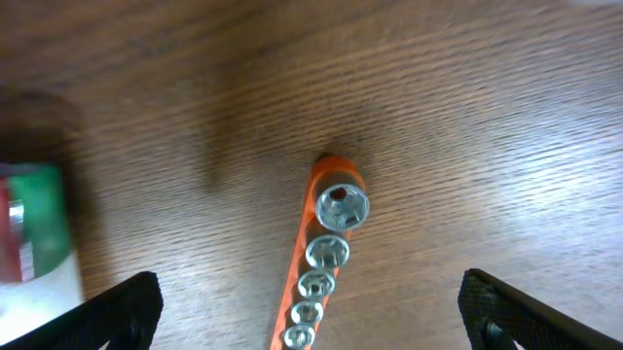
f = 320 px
* **the surface at (x=297, y=65) or the surface at (x=260, y=251) farther away:** the surface at (x=260, y=251)
* **the surface at (x=46, y=262) range from camera:** 10.3 centimeters
* **the surface at (x=243, y=68) range from camera:** 9.6 centimeters
* **the surface at (x=23, y=35) depth from viewpoint:** 9.2 centimeters
